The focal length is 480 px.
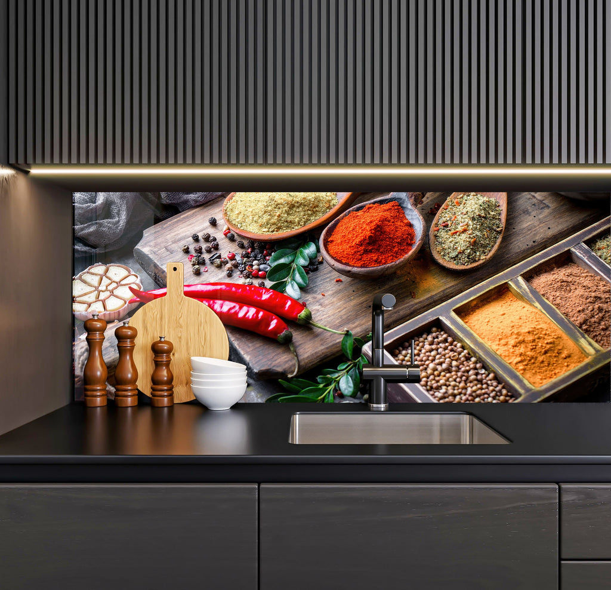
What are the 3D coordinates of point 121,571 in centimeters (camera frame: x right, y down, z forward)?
(-40, 59, 104)

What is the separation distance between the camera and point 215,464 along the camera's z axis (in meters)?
1.05

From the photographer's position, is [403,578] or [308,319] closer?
[403,578]

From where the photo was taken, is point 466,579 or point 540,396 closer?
point 466,579

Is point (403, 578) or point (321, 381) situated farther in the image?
point (321, 381)

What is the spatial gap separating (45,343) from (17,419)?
27cm

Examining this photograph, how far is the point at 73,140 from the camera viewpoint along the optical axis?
1.32 metres

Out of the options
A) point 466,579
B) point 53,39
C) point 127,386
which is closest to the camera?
point 466,579

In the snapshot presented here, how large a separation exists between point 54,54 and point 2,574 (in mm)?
1288

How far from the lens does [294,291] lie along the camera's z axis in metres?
1.72

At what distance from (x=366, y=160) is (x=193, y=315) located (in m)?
0.80

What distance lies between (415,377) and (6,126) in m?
1.39

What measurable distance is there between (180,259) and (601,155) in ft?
4.44

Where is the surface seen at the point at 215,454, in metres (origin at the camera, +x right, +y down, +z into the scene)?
(-0.20, 0.35, 1.06)

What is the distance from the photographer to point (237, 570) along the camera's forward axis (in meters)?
1.04

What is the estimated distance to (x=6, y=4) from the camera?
131 cm

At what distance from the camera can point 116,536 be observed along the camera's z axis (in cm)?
104

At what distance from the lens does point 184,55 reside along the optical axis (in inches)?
52.0

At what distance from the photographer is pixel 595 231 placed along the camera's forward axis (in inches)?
68.5

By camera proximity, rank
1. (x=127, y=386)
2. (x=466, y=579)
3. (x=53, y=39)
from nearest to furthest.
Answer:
(x=466, y=579) < (x=53, y=39) < (x=127, y=386)

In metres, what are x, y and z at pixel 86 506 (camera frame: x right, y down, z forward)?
(-0.47, 0.46, 1.04)

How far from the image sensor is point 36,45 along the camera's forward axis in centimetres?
131

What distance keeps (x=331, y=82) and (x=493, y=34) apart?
46cm
